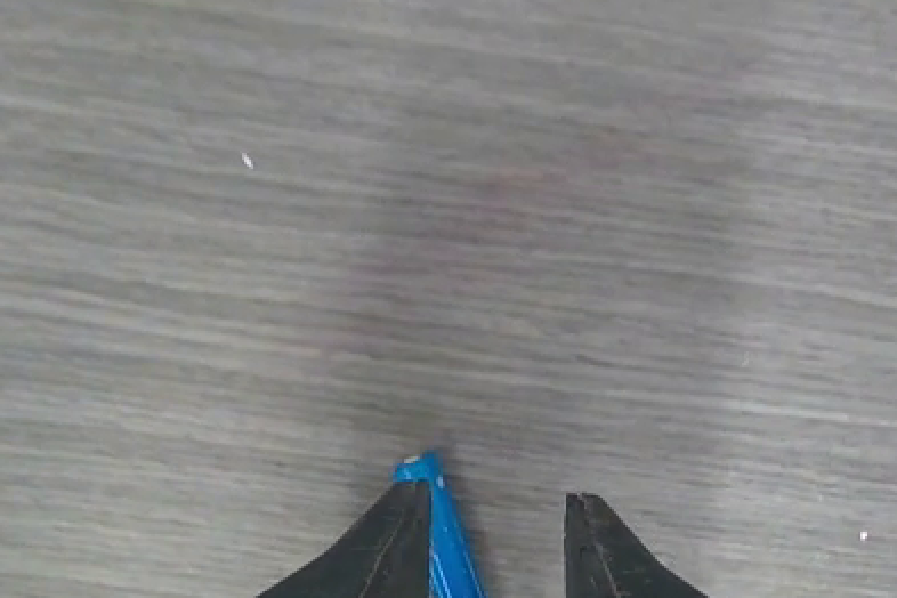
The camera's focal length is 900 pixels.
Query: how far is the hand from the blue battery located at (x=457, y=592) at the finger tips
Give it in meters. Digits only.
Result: 0.041
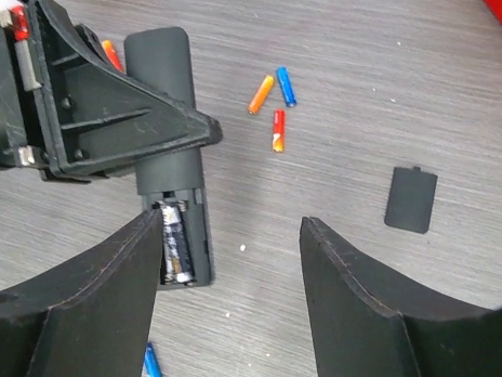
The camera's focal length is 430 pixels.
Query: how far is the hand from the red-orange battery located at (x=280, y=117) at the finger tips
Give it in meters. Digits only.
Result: 0.284
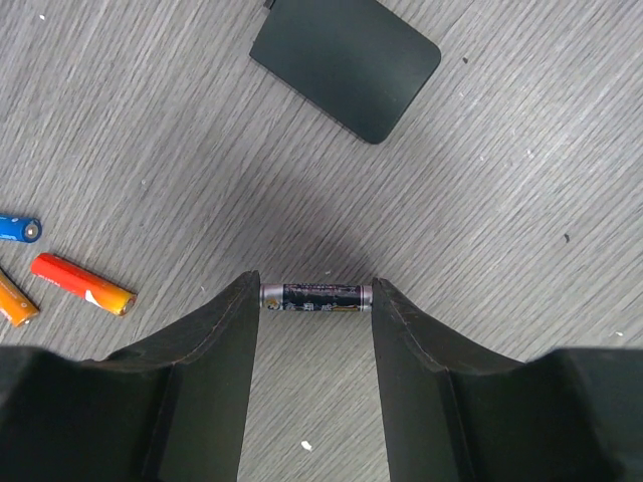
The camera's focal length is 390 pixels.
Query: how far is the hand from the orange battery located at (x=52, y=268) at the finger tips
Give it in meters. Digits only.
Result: 0.110
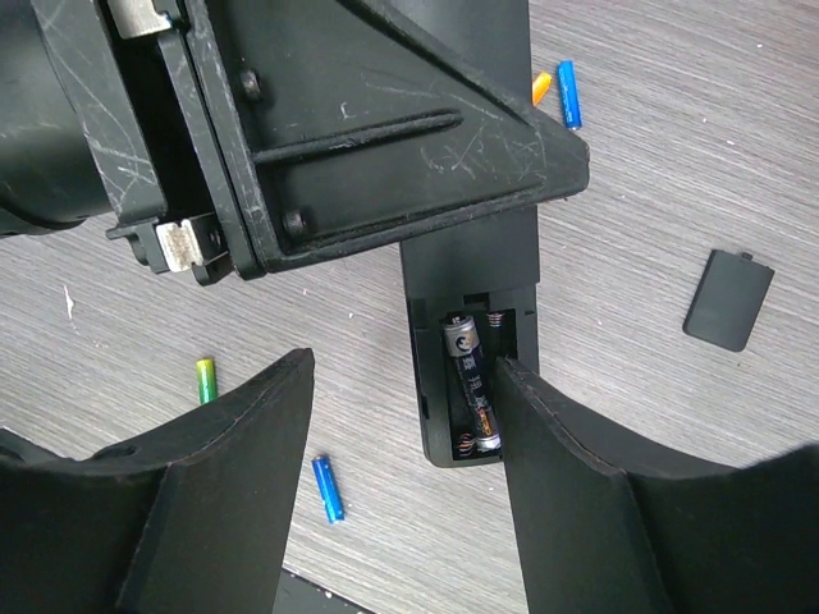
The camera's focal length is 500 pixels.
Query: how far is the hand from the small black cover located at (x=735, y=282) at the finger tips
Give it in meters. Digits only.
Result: 0.258
